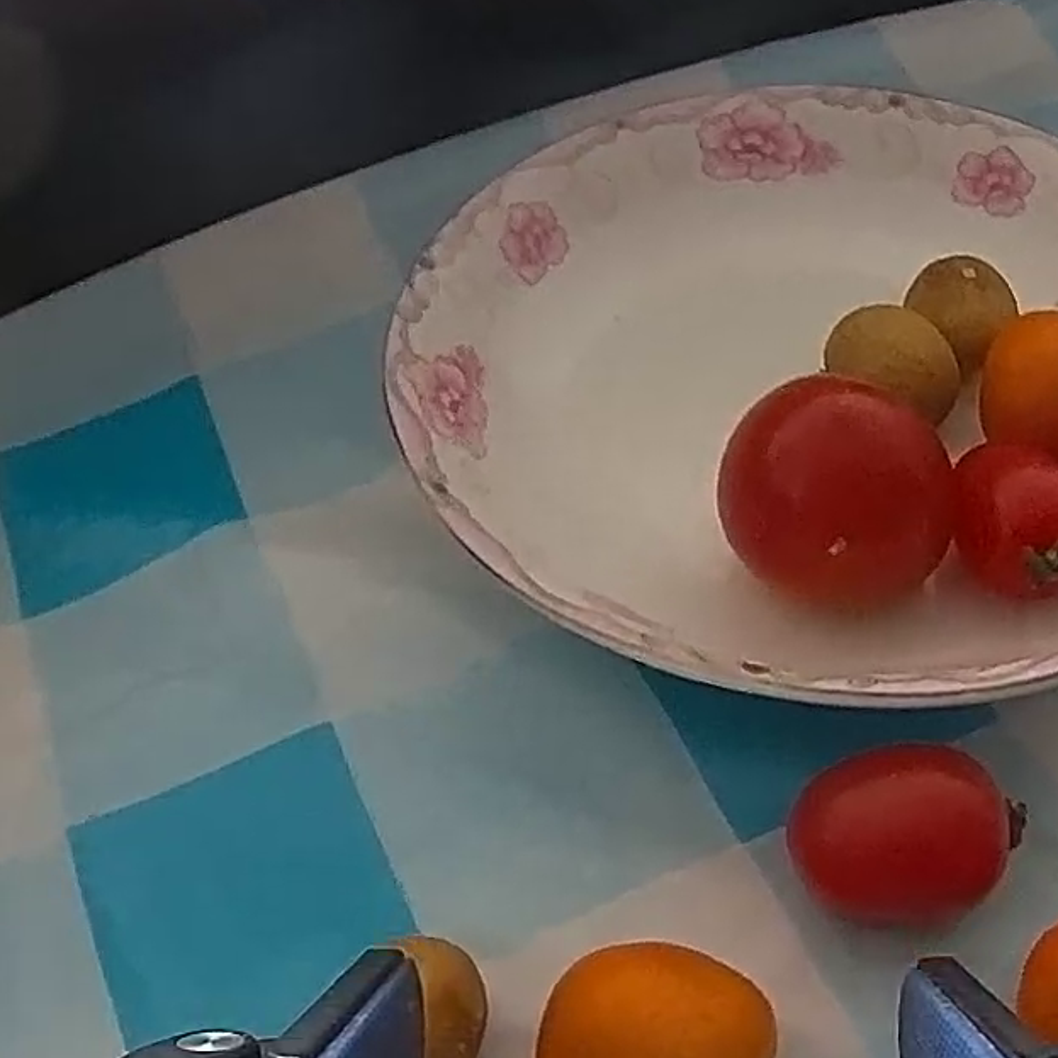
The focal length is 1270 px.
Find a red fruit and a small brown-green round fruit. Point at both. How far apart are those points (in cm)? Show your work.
Red fruit: pixel (904, 834), depth: about 19.4 cm
Small brown-green round fruit: pixel (885, 343), depth: about 24.6 cm
Gap across the image: about 9.2 cm
Depth gap = 24.6 - 19.4 = 5.2 cm
Straight-line distance = sqrt(gap across the image^2 + depth gap^2) = sqrt(9.2^2 + 5.2^2) = 10.6 cm
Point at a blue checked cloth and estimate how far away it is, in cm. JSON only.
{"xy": [196, 719], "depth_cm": 23.5}
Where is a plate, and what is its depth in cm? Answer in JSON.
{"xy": [602, 313], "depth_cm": 28.2}
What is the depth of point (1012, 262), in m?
0.289
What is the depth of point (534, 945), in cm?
21.0
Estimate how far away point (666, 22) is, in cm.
33.4
